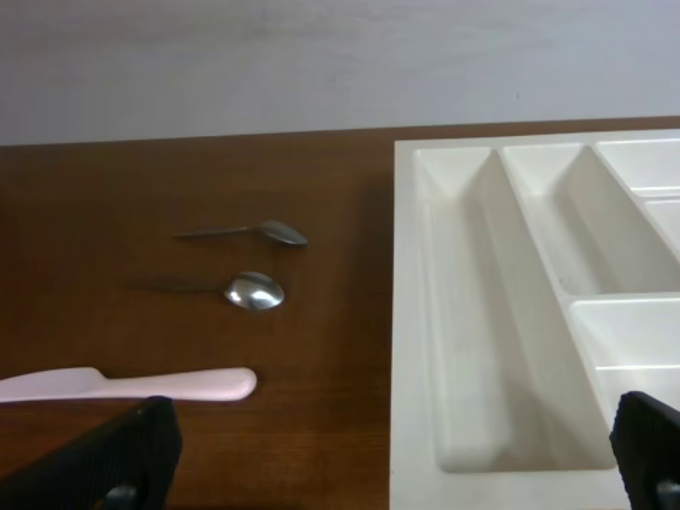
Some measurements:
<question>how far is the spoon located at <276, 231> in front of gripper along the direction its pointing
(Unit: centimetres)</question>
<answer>29.1</answer>
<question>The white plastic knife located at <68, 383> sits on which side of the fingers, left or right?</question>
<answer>left</answer>
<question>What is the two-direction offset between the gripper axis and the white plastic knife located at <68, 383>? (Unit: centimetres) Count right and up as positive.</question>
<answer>[-20.2, -12.1]</answer>
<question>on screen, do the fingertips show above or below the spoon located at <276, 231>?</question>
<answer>below</answer>
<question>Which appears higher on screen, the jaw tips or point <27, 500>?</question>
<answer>the jaw tips</answer>
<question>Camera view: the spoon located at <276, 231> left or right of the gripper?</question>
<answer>left</answer>
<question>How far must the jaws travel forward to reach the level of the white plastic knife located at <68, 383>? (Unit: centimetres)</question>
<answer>14.5</answer>
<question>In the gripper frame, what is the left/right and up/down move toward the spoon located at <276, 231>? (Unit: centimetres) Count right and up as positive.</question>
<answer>[-10.5, -8.2]</answer>
